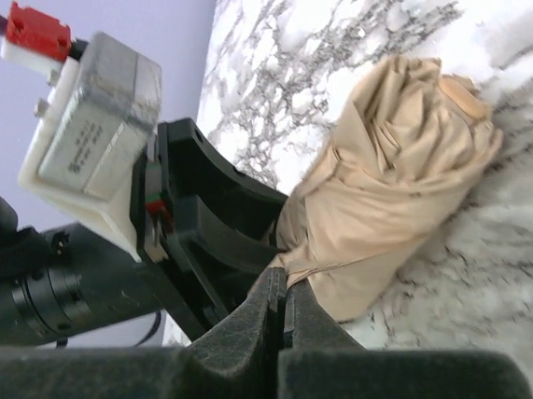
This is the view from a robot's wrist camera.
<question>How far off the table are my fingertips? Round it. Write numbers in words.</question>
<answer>Eight centimetres</answer>
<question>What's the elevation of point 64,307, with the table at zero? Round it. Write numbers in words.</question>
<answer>Fifteen centimetres</answer>
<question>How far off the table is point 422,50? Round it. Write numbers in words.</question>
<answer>Zero centimetres</answer>
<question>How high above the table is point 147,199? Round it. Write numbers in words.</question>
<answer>Thirteen centimetres</answer>
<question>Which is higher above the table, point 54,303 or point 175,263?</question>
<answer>Point 54,303</answer>
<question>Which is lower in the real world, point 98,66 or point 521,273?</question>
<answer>Point 521,273</answer>
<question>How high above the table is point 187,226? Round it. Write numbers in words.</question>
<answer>Twelve centimetres</answer>
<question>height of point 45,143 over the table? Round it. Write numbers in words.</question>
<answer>Seventeen centimetres</answer>
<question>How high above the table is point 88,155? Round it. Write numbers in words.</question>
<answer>Fifteen centimetres</answer>
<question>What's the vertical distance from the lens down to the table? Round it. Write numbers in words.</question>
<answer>Sixteen centimetres</answer>
